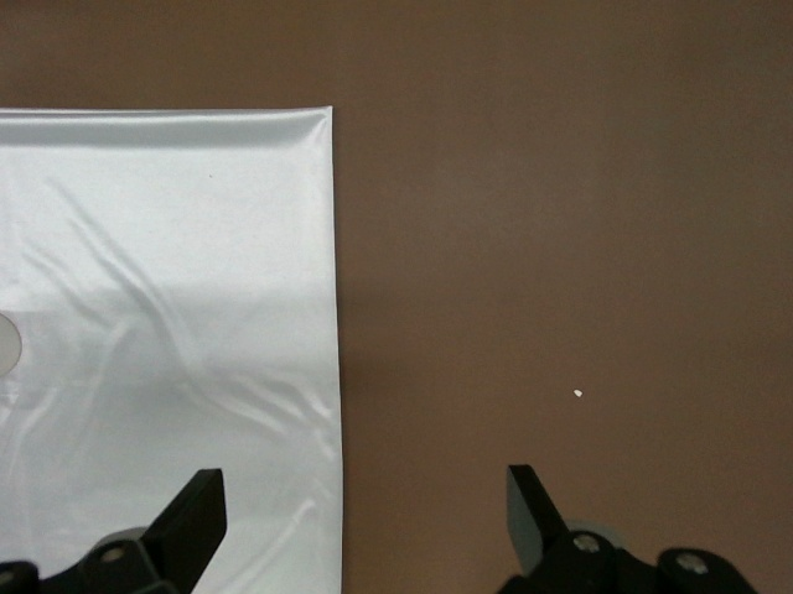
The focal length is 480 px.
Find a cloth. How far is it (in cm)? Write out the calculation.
Pixel: (169, 275)
Opposite edges: (22, 350), (336, 350)
Size in the image = 336 − 22 = 314 px
Actual size ≈ 39.4 cm
Depth = focal length × actual size / size in the image = 480 × 39.4 / 314 = 60.2 cm
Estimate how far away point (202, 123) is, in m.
0.565
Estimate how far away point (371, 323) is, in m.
0.595
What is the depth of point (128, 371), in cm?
60.0
